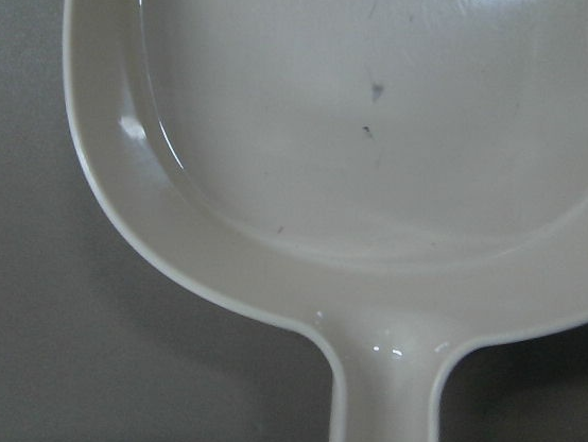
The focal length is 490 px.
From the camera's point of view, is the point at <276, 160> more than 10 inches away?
no

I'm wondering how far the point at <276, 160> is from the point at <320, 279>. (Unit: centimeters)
5.2 centimeters

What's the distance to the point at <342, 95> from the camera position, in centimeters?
20.0 centimeters

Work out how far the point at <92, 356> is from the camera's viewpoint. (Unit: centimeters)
20.8 centimeters

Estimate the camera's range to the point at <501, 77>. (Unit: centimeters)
19.6 centimeters

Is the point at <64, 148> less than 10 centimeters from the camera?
no

